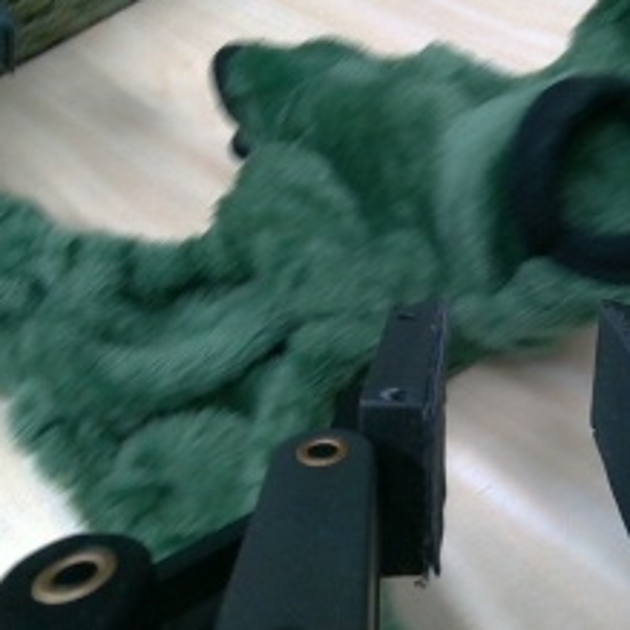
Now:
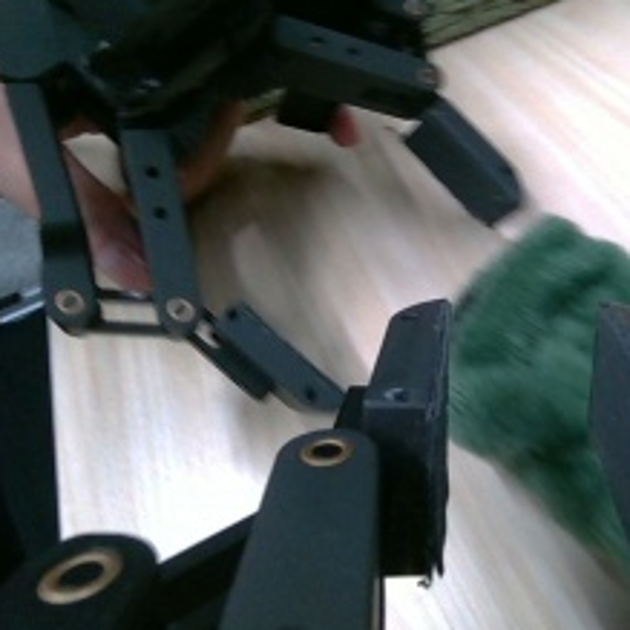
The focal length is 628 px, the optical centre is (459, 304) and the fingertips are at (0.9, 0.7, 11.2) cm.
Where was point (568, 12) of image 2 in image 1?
[89, 40]
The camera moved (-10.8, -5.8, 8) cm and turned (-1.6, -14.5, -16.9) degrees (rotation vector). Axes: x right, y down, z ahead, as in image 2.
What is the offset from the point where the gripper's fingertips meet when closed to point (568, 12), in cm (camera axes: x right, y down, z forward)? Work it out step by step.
In image 1: (89, 40)
Lens distortion: small
With the camera's turn undone = (89, 40) rotated by (1.6, 14.5, 16.9) degrees = (358, -23)
Disparity in x = 358 - 568 = -210 px
Pixels from centre = 358 - 459 = -101 px
Depth = (focal length * move right - pixels from centre * move ahead) / disparity = (628 * (-10.8) - (-101) * 8) / (-210) = (-6782.4 - (-808)) / (-210) = -5974.4 / (-210) = 28.4 cm
Right of the camera = (x - centre x) * depth / focal length = (568 - 459) * 28.4 / 628 = 4.9 cm
Down from the camera = (y - centre y) * depth / focal length = (12 - 304) * 28.4 / 628 = -13.2 cm
Offset = (right, down, depth) - fingertips = (4.9, -13.2, 28.4) - (0.9, 0.7, 11.2) = (4.0, -13.9, 17.2) cm
Would closing now pinch that exact spot? no
